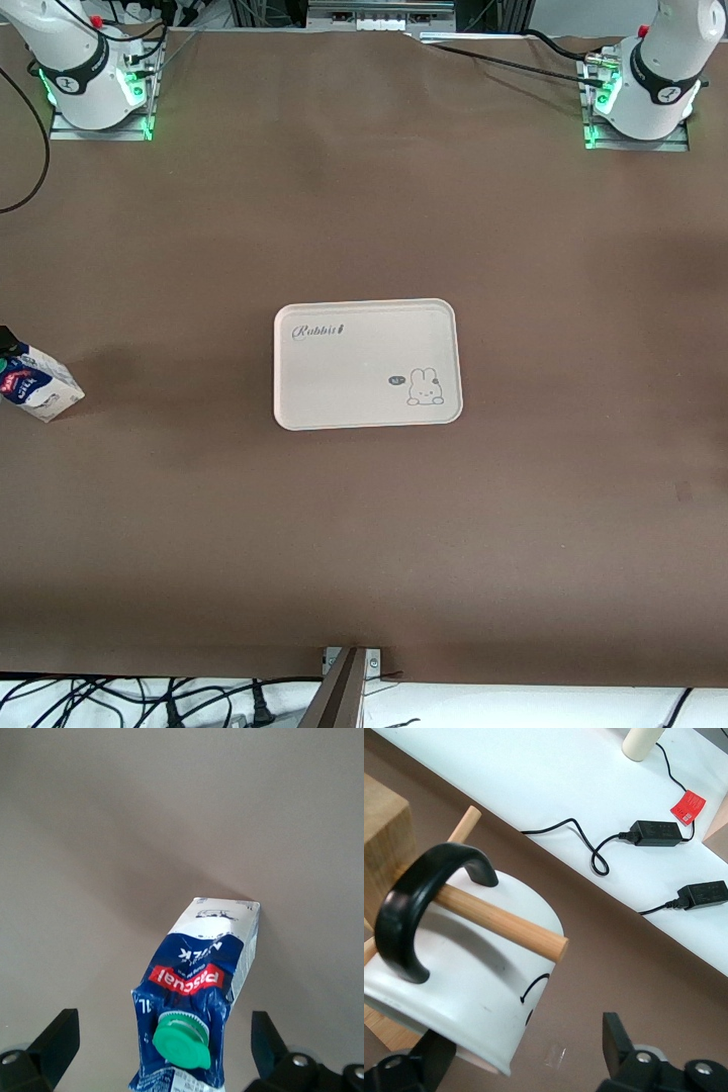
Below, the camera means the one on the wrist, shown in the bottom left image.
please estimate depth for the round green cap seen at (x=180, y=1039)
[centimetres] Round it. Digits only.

16

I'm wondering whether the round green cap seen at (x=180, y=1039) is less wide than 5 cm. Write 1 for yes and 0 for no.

1

